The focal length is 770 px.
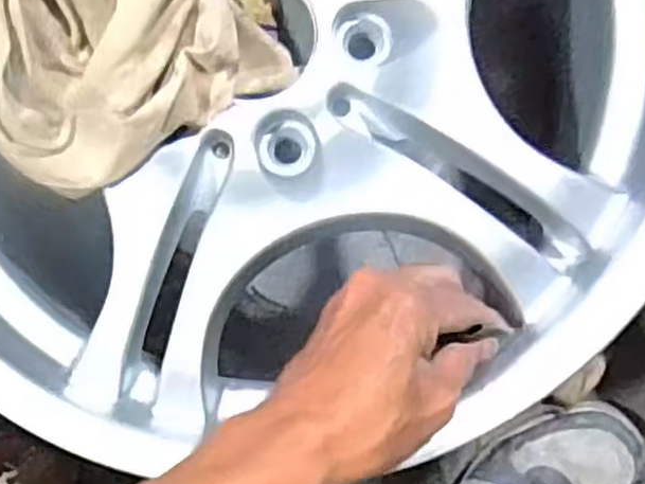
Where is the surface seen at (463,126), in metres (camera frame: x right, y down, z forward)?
(0.070, -0.058, 0.416)

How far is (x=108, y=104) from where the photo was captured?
0.383 metres

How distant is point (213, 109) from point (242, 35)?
0.048 meters

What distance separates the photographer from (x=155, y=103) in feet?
1.265

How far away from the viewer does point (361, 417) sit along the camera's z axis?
321mm

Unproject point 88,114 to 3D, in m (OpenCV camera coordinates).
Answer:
(-0.119, -0.064, 0.387)

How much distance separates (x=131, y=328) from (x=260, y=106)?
0.448 feet

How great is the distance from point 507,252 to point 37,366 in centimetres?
25.7

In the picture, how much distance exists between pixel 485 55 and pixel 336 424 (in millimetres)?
413

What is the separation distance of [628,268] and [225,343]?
1.020 ft

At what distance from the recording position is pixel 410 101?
419 millimetres

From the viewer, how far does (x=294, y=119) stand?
43.4 centimetres

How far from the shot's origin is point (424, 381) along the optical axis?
0.347 metres

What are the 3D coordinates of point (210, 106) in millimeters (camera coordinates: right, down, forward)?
(-61, -72, 416)

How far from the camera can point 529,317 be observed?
412mm

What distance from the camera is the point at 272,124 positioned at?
1.424ft

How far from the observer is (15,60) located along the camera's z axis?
376 millimetres

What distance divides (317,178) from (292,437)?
152 mm
